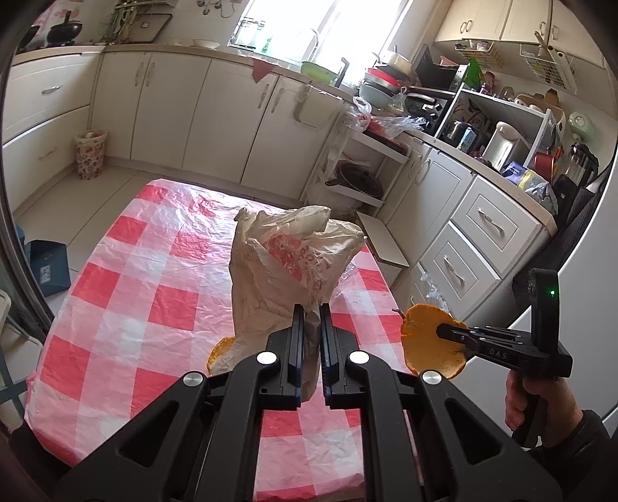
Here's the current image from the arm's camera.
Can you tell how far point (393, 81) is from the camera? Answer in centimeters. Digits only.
117.6

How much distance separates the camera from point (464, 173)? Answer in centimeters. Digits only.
74.7

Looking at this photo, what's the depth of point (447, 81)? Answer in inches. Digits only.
42.2

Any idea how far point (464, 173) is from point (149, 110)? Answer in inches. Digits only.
61.1

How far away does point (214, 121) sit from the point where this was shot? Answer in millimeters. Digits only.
1049

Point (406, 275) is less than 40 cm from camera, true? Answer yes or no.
no

